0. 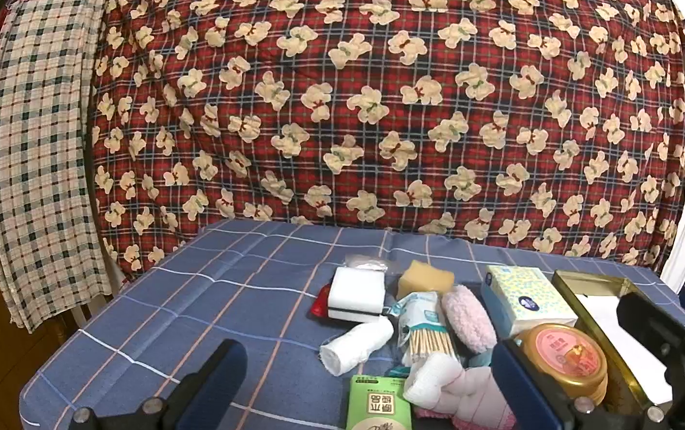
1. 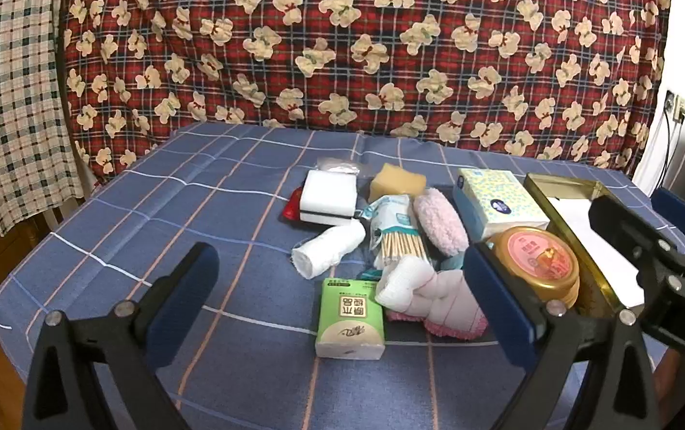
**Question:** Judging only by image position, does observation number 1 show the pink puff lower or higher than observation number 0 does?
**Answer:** higher

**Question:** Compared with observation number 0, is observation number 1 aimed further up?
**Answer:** no

